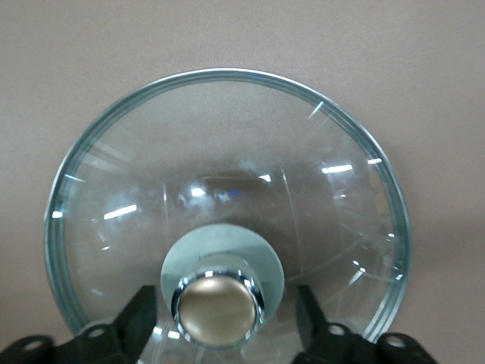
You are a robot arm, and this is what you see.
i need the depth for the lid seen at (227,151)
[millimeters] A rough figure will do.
It's roughly 188 mm from the lens.
